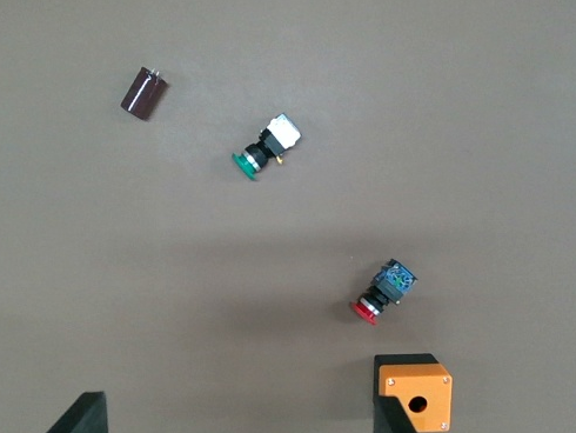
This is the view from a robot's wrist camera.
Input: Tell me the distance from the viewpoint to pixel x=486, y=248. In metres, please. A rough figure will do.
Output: roughly 0.56 m
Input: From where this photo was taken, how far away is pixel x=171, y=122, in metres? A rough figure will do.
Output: roughly 0.53 m
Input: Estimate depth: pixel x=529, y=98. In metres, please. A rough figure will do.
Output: roughly 0.54 m
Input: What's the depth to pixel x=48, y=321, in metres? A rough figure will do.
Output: roughly 0.56 m
